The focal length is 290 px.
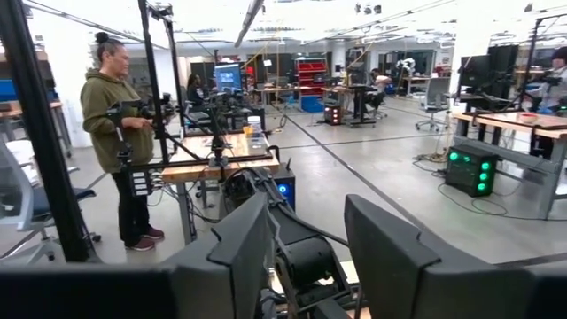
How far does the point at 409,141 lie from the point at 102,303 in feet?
18.769

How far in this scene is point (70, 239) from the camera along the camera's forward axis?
60.2 cm

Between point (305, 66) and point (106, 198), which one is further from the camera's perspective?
point (305, 66)

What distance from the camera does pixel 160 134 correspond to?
200.5 cm

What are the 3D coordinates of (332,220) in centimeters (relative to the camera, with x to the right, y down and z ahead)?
(50.2, 61.2, 284.3)

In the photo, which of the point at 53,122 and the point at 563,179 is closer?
the point at 53,122

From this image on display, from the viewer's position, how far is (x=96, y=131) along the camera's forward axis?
191.4cm

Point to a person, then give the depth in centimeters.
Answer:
(116, 133), 195.7 centimeters

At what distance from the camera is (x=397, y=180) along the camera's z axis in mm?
3717

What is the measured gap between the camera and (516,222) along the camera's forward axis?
2.649 metres

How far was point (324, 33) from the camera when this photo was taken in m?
5.364

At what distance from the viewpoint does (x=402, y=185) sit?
3.557 m

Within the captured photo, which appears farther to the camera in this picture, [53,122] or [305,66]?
[305,66]

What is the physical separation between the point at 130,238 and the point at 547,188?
3.687 metres

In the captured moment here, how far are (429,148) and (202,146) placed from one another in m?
3.959

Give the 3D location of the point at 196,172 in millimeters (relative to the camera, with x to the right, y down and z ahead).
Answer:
(-552, 92, 1861)

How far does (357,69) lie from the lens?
5704 mm

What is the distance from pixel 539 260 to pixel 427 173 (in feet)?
6.016
